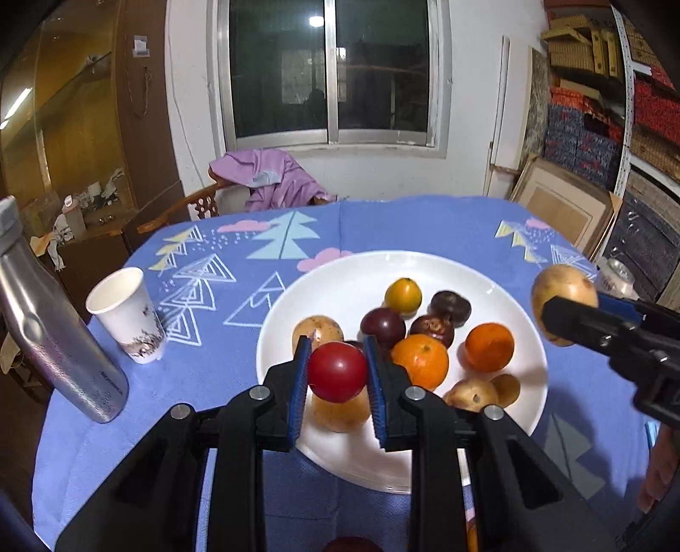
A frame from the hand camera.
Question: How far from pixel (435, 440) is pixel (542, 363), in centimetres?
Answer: ~19.3 centimetres

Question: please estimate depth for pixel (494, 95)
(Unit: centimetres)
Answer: I'd estimate 94.5 centimetres.

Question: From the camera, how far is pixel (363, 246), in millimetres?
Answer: The depth is 374 millimetres.

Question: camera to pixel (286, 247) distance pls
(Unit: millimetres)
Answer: Estimated at 379 millimetres.

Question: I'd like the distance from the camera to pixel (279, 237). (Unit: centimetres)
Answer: It's about 39.9 centimetres away.

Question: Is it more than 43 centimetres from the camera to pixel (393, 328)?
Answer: no

